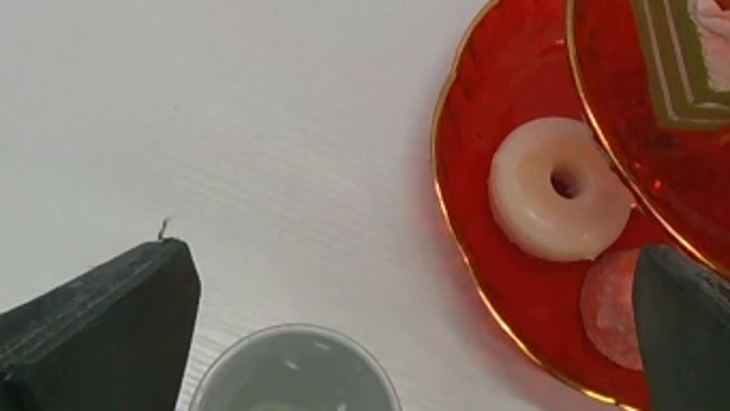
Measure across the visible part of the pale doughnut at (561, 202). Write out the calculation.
True span ≈ 6.7 cm
Edges: (515, 132), (592, 255)
Span in pixels = sqrt((592 - 515)^2 + (255 - 132)^2) = 145 px
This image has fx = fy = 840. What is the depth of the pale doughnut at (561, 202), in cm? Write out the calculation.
Depth = focal length * true span / span in pixels = 840 * 6.7 / 145 = 38.8 cm
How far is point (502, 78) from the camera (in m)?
0.405
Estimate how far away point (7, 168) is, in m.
0.353
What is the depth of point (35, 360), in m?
0.091
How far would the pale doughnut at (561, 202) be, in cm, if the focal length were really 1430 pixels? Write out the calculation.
Depth = focal length * true span / span in pixels = 1430 * 6.7 / 145 = 66.1 cm
